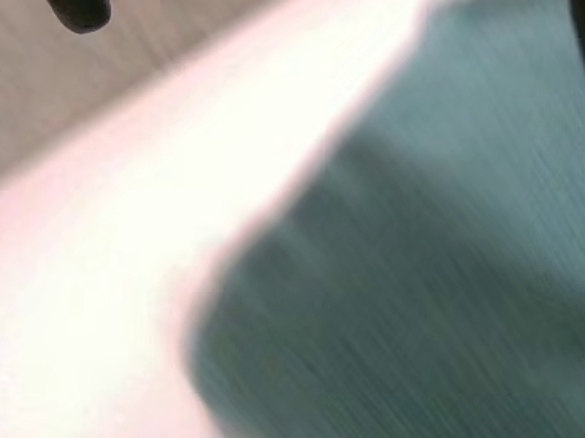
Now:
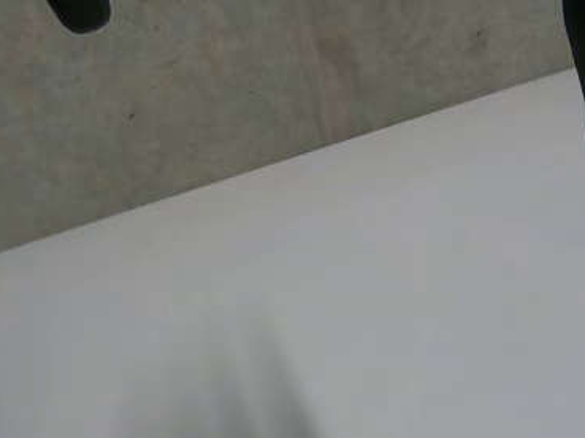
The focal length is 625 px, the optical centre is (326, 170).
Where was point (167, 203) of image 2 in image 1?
out of view
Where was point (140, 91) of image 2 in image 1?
out of view
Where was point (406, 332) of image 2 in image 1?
[251, 247]
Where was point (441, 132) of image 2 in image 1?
[277, 20]
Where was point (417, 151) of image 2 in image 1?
[255, 47]
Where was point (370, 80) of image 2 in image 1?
out of view
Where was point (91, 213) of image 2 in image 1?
out of view
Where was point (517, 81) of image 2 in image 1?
out of view
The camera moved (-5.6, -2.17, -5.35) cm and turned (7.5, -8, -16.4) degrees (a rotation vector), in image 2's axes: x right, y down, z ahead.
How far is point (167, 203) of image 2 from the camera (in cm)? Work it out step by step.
Match in image 1: out of view, so can't triangulate
Estimated depth ≈ 67.8 cm
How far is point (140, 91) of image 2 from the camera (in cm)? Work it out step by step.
Match in image 1: out of view, so can't triangulate
Estimated depth ≈ 66.3 cm
